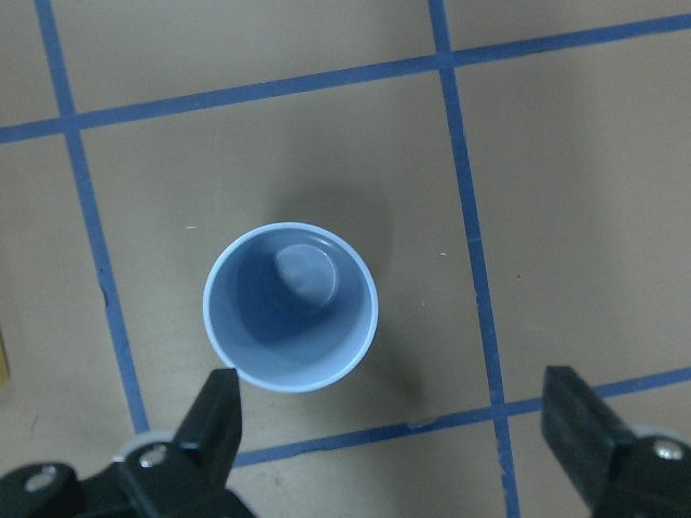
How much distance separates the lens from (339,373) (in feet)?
0.77

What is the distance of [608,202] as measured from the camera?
33.7 cm

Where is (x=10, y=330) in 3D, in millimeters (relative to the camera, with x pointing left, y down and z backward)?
(220, 47, -322)

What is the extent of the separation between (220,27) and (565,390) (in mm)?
289

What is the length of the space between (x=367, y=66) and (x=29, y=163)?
0.722 feet

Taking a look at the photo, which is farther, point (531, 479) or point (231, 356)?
point (531, 479)

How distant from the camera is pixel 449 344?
1.114 feet

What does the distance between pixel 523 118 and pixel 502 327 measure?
13.9cm

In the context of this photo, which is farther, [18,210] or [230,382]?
[18,210]

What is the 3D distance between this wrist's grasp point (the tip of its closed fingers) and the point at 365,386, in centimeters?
18.6

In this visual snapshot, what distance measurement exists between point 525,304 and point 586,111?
0.437ft

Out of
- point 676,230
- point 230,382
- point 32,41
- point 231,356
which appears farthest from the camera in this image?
point 676,230

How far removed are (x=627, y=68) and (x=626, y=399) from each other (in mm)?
224

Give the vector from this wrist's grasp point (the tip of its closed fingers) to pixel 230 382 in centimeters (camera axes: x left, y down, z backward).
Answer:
(4.5, -0.5, 2.4)

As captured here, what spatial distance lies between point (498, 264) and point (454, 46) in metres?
0.14

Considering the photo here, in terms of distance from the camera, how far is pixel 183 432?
111 mm

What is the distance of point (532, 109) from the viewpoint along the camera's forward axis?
1.077 feet

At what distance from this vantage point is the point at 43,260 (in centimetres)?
31.9

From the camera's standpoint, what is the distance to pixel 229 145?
0.32 meters

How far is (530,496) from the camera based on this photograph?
0.35 meters

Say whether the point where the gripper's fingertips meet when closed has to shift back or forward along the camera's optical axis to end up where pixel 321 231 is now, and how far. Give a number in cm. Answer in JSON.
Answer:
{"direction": "forward", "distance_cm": 8.8}

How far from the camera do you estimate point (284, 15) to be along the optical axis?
1.031 feet

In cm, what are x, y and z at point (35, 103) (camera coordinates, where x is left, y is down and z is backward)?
(19.7, -9.5, -31.0)

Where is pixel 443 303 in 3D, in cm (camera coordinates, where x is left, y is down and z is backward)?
(-5.9, 3.1, -33.7)

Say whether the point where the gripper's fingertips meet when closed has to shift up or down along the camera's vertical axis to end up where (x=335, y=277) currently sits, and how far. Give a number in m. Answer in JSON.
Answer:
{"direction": "up", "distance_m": 0.025}

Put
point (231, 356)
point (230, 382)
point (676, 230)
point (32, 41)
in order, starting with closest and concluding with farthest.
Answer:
point (230, 382), point (231, 356), point (32, 41), point (676, 230)

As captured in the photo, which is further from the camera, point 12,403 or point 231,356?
point 12,403
